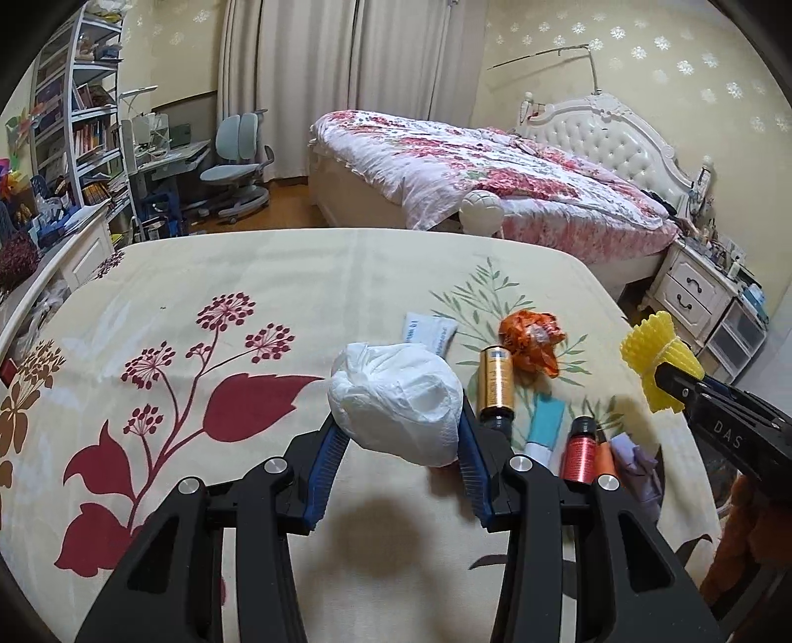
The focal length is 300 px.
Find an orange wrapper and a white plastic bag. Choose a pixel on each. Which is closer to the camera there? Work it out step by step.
Orange wrapper: at (529, 336), depth ≈ 20.6 cm
White plastic bag: at (394, 398), depth ≈ 9.6 cm
Compare the depths: 9.6 < 20.6
Closer: white plastic bag
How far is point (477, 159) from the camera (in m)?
0.799
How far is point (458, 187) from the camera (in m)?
0.610
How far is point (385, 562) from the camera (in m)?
0.120
